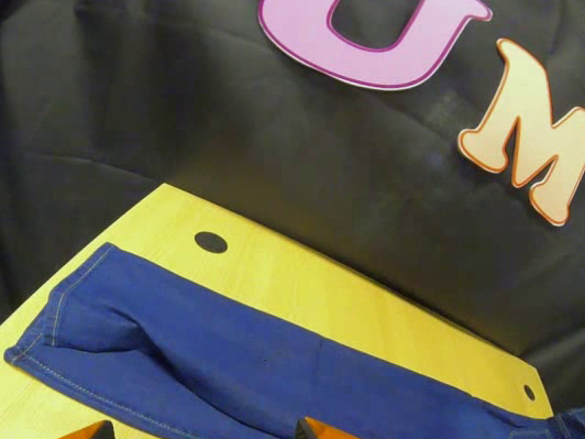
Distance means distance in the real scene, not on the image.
A straight line from point (180, 45) to point (507, 221) would be 0.649 metres long.
From the camera's viewpoint, the farther of point (154, 143) and point (436, 107) is point (154, 143).
From the viewpoint of this photo, point (332, 373) is 0.402 metres away.
The picture puts point (214, 254) at a depth of 0.524 metres.
In this image, the depth of point (180, 45) is roughly 0.479 metres.
